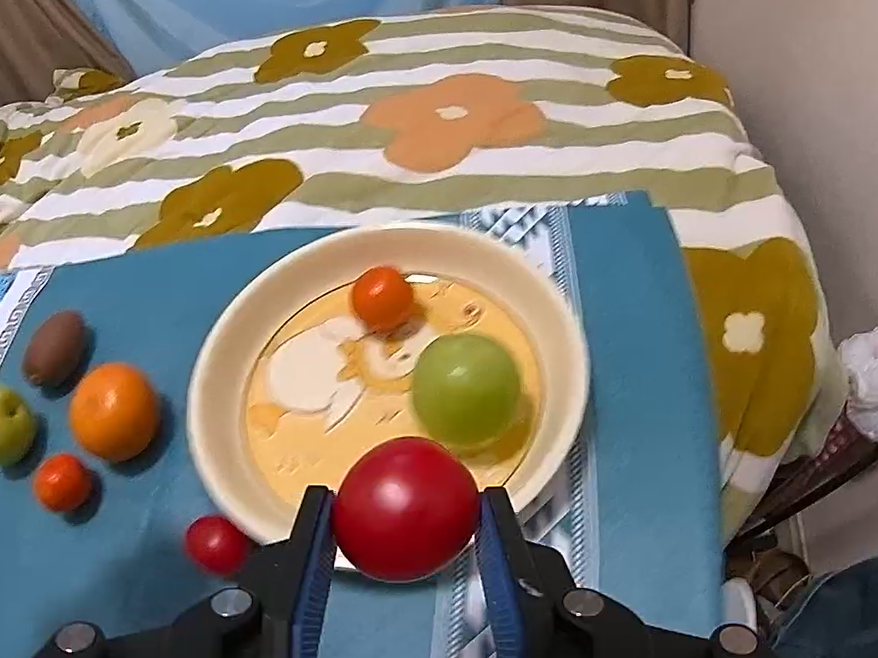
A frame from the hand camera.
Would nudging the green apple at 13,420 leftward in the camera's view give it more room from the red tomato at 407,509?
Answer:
Yes
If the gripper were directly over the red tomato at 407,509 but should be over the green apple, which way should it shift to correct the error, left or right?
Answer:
Left
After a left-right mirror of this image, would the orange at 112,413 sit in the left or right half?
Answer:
Right
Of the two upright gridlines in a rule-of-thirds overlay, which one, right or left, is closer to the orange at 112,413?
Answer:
Left
